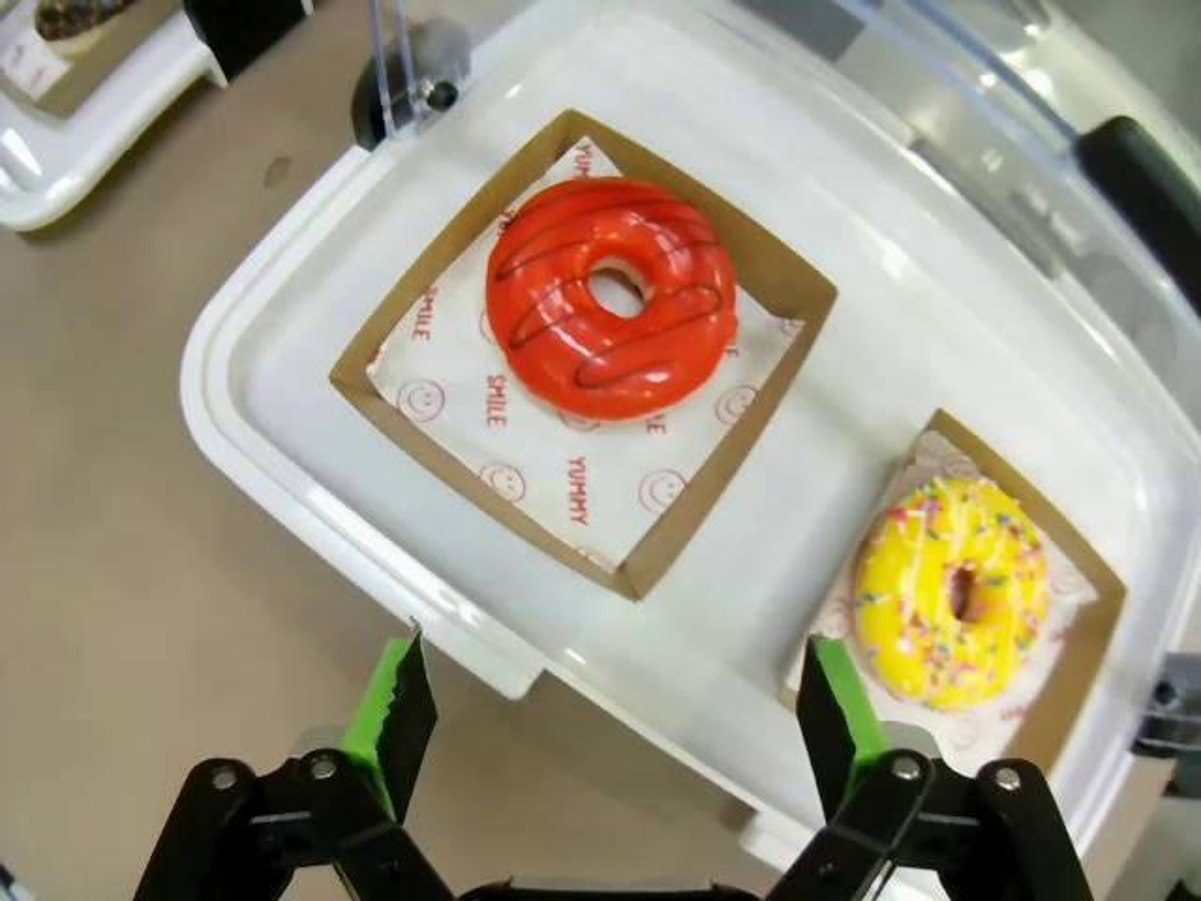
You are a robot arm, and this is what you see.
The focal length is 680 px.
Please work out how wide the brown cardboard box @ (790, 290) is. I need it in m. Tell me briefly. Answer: It's about 0.135 meters across.
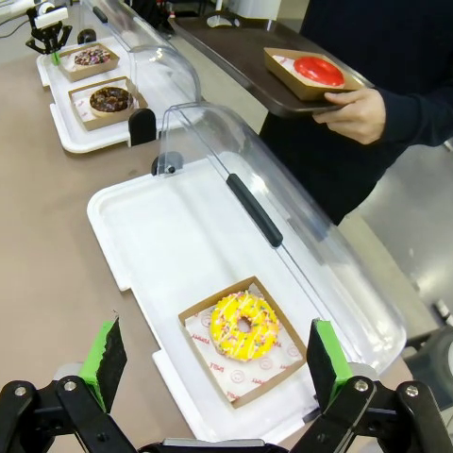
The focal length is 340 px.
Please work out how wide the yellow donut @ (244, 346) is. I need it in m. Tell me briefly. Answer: It's about 0.093 meters across.
